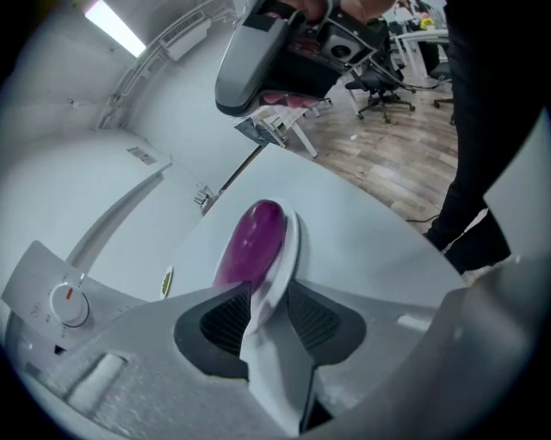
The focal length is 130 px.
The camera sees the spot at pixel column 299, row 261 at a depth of twelve centimetres.
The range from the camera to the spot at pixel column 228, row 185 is three hundred twenty-two centimetres.
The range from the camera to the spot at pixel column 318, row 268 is ten centimetres.
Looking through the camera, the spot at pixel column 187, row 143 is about two hundred forty-two centimetres away.
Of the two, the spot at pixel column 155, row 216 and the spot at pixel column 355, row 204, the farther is the spot at pixel column 155, row 216.
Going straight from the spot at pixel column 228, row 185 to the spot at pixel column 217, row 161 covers sixty-five centimetres.
